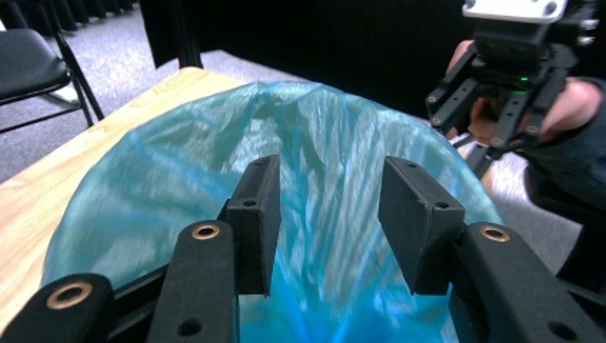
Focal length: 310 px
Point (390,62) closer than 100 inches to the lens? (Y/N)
Y
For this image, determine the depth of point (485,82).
About 24.0 centimeters
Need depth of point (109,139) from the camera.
About 46.1 centimeters
